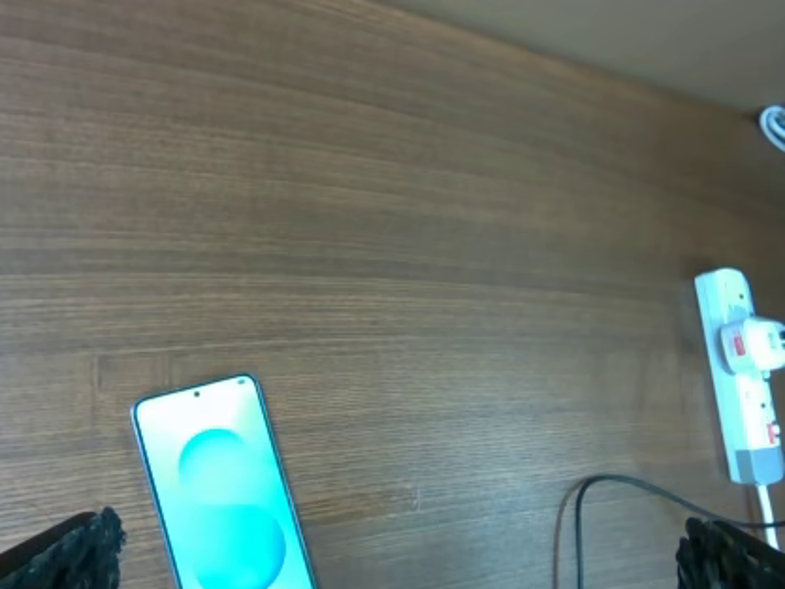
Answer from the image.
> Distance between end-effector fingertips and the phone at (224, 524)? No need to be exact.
The Euclidean distance from the gripper fingertips to the phone at (224, 524) is 27 cm.
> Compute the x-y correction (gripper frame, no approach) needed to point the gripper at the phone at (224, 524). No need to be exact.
To line the gripper up with the phone at (224, 524) in its own frame, it should move 10 cm left and 17 cm down.
